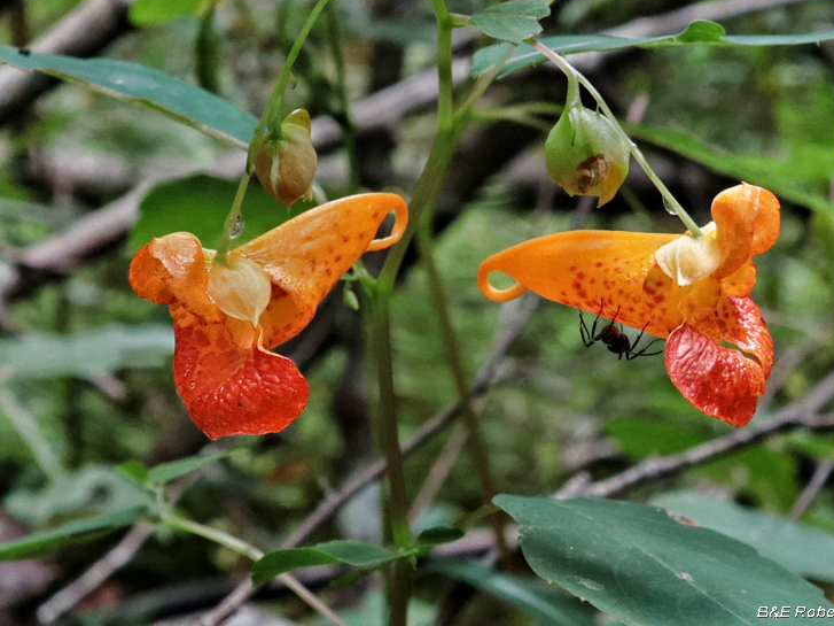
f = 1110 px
does the ribbed seed capsule at (586, 154) sit further than 0.05 metres away from the lens
Yep.
Relative to the camera, is the green leaf at (661, 40) farther off than the black spider?
Nope.
What depth would a depth sensor at the camera report for the spot at (304, 260)?
0.090 metres from the camera.
